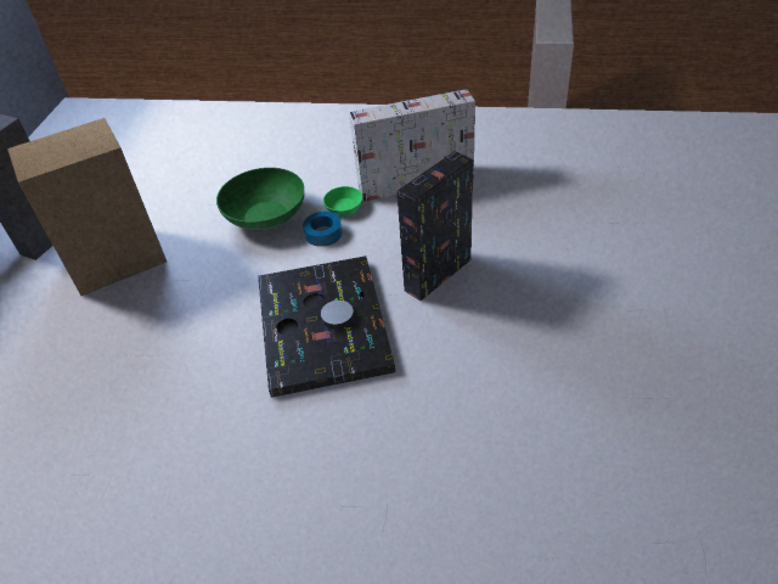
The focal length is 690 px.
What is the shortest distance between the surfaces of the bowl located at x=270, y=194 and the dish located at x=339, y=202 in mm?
29 mm.
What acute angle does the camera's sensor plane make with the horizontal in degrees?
45°.
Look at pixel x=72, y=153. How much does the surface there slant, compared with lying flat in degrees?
0°.
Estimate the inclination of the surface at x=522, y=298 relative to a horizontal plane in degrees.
0°.
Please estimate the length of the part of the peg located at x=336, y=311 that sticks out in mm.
9 mm.
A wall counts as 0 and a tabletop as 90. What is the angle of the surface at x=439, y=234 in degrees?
0°.
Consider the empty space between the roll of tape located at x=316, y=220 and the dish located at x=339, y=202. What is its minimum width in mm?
6 mm.
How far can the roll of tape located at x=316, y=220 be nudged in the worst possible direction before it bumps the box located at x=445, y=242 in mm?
137 mm.
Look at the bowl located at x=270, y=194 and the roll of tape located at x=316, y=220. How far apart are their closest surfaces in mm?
16 mm.
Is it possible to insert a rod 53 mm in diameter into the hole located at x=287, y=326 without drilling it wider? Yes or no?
No.
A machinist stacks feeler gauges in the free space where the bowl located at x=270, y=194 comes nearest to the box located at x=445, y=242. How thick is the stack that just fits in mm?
195 mm.
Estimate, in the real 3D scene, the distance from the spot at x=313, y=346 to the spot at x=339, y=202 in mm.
283 mm.
